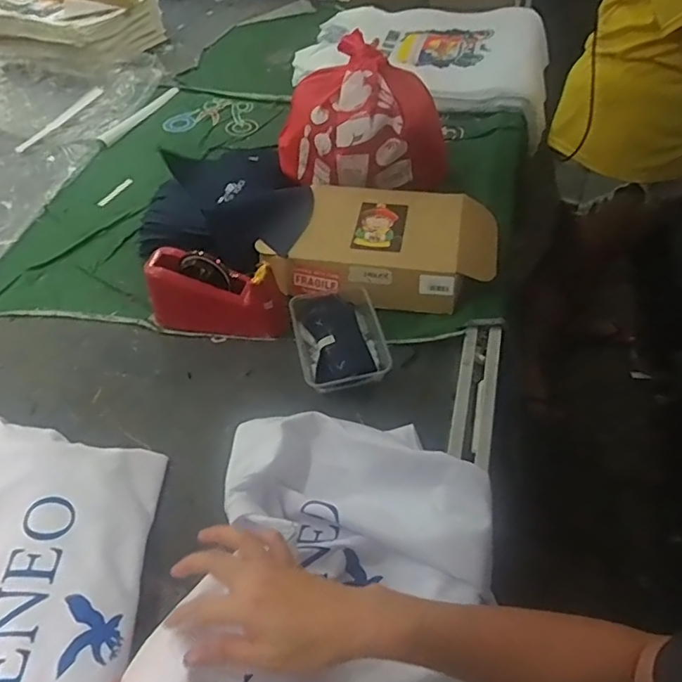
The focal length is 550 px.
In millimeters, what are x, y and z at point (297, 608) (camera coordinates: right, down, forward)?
(-32, 192, 394)

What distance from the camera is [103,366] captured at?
31.44 inches

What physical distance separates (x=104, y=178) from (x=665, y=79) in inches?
43.96

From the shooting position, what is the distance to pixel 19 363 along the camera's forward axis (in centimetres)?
80.4

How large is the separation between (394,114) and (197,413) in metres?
0.60

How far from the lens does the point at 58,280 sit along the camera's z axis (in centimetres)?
94.4

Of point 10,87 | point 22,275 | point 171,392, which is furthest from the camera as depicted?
point 10,87

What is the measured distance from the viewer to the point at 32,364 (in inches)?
31.69

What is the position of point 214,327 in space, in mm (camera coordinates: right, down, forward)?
(-191, -21, 828)

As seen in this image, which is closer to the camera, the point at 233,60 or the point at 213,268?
the point at 213,268

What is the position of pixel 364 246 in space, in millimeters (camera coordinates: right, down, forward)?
(37, -149, 861)

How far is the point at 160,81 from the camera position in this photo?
142.9 cm

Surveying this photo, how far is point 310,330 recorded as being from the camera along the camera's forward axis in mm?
806

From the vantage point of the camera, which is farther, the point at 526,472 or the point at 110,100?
the point at 526,472

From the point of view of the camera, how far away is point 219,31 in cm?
174.5

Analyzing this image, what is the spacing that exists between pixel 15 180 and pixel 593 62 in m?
1.20

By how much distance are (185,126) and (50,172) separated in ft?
1.03

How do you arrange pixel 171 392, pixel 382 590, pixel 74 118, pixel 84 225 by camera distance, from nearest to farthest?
pixel 382 590 < pixel 171 392 < pixel 84 225 < pixel 74 118

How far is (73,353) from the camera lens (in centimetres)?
81.9

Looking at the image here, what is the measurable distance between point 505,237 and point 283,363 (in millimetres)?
931

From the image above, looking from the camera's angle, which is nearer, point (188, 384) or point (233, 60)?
point (188, 384)

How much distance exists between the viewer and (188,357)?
81.2 centimetres

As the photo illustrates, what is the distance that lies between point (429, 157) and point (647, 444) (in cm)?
98.9
